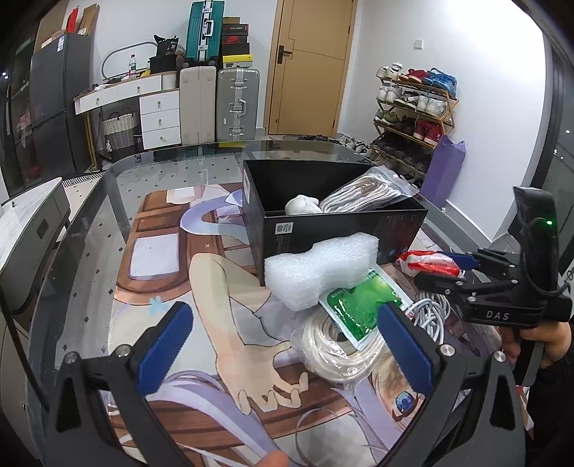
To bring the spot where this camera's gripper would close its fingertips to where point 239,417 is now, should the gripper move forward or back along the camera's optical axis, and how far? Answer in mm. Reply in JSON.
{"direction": "back", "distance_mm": 25}

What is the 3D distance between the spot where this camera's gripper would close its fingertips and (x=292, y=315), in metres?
0.054

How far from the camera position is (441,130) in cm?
108.6

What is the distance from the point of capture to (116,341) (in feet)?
0.409

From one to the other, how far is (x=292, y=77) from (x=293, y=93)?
18.9cm

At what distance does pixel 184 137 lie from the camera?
5.169 feet

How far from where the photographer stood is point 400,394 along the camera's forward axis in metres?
0.121

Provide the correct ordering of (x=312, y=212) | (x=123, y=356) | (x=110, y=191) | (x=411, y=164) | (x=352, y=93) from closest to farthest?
1. (x=123, y=356)
2. (x=312, y=212)
3. (x=110, y=191)
4. (x=411, y=164)
5. (x=352, y=93)

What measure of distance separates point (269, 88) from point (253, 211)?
2.332 meters

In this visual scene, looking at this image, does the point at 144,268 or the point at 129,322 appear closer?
the point at 129,322

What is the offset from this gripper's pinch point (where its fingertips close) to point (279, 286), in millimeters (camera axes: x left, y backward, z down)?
(3, 0, -6)

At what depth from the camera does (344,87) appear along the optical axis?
210.7 centimetres

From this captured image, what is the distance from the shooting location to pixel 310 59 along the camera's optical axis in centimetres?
178.7

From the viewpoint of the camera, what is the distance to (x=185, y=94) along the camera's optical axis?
133.8 centimetres

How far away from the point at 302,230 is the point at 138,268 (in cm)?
16.8

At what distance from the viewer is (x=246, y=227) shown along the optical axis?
250mm

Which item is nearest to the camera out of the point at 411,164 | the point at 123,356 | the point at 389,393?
the point at 123,356

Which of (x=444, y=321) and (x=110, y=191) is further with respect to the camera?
(x=110, y=191)

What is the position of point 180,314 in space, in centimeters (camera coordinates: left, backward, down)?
(4.9, -9.0, 3.5)

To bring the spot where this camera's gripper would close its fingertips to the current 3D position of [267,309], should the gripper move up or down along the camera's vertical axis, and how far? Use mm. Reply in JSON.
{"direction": "down", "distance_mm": 24}

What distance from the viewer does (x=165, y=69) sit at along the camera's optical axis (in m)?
1.171

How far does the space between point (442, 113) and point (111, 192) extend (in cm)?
174.9

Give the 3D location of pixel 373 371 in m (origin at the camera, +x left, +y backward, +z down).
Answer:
(-0.068, -0.138, 0.103)

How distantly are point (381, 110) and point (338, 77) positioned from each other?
3.058ft

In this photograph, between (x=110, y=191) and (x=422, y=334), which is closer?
(x=422, y=334)

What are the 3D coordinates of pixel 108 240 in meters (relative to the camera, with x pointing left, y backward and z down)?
(0.834, -0.792, 0.006)

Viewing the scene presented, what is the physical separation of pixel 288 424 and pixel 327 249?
126 mm
